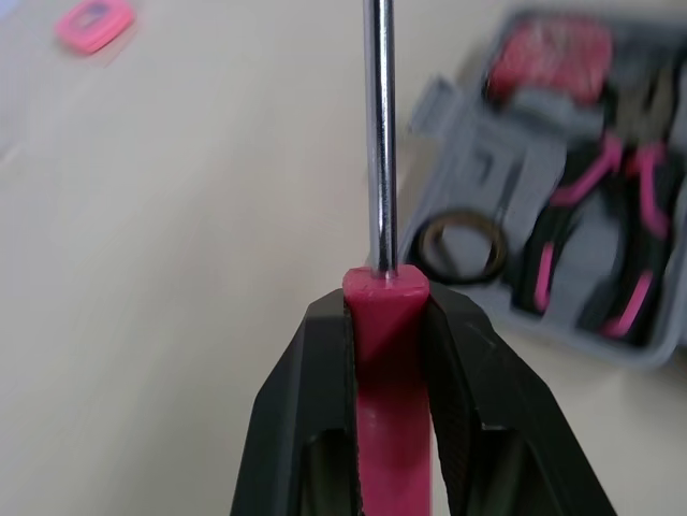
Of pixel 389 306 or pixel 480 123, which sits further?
pixel 480 123

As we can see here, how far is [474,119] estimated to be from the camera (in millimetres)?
218

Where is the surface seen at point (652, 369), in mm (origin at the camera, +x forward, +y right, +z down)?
(161, 117, 41)

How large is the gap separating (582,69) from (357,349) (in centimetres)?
21.1

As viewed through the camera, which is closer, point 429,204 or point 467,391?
point 467,391

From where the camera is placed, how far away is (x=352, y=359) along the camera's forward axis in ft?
0.231

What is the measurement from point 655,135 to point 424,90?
4.58 inches

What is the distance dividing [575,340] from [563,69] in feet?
0.466

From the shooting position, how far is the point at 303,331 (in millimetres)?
75

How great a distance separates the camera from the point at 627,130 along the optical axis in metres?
0.194

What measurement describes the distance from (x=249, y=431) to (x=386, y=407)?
0.037 metres

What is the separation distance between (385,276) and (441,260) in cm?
11.1

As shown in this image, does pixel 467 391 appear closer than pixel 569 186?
Yes

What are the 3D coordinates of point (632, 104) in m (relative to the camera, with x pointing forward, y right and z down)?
(0.199, 0.135, -0.075)

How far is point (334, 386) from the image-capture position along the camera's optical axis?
6.3cm

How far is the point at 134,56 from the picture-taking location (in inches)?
13.86

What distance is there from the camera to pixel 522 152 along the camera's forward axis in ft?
0.679

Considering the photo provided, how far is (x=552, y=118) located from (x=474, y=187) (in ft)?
0.183

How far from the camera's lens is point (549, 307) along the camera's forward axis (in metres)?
0.177

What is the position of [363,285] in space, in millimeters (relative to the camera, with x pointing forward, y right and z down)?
(87, 3, 5)

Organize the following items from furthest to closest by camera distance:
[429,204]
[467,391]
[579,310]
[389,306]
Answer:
[429,204]
[579,310]
[389,306]
[467,391]

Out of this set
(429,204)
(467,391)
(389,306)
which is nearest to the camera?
(467,391)

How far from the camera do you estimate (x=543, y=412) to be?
61 mm
